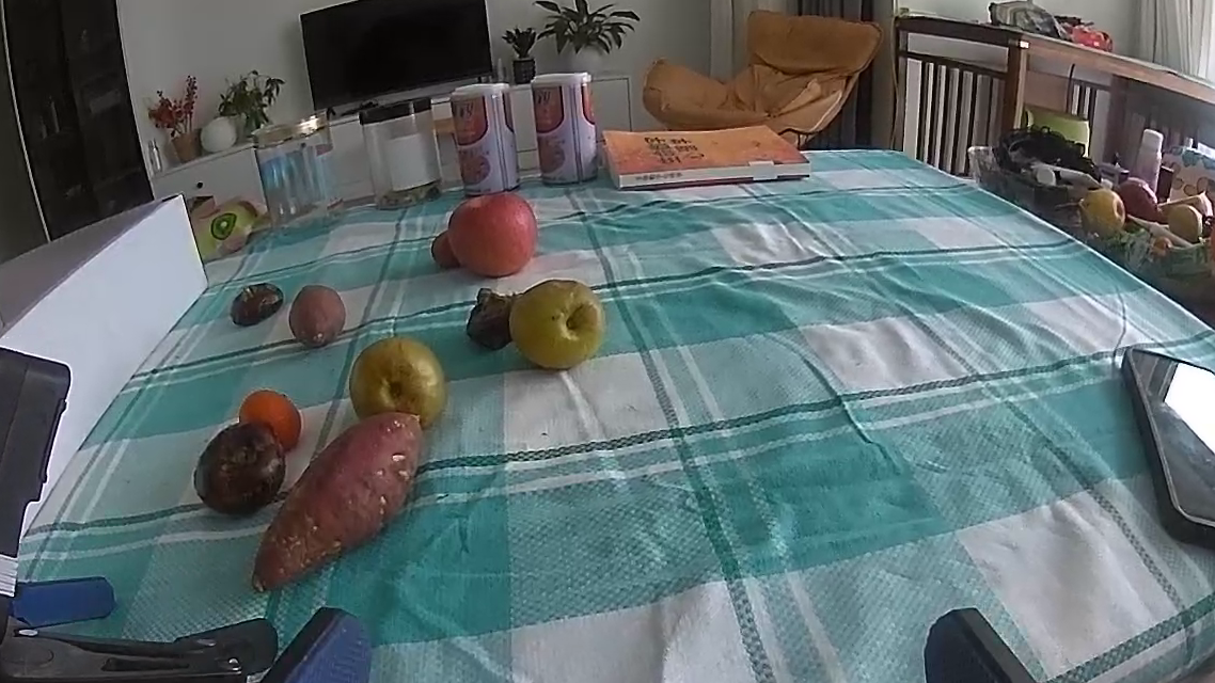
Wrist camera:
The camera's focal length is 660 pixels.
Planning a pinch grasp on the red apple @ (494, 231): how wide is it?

6.5cm.

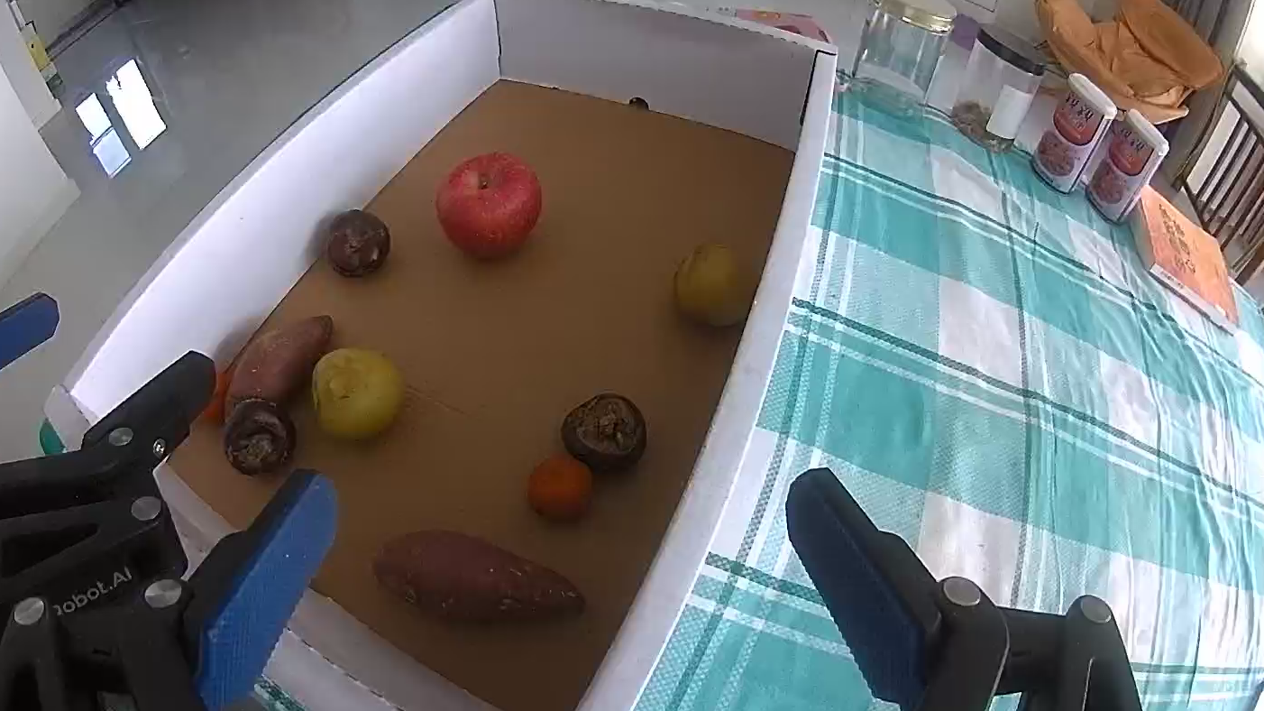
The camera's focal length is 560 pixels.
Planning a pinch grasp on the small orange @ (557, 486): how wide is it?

3.0cm.

